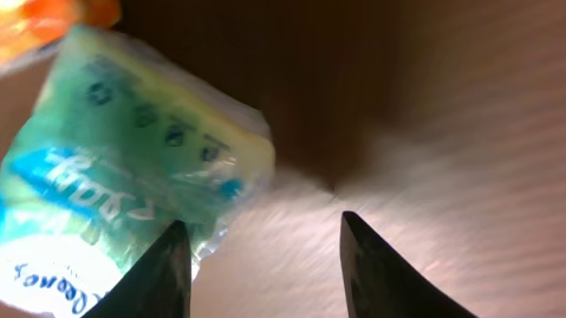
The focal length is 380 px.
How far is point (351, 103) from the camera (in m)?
0.102
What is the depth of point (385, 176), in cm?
10.6
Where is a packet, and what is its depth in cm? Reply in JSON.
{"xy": [142, 153], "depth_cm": 8.7}
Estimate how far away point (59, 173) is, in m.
0.086
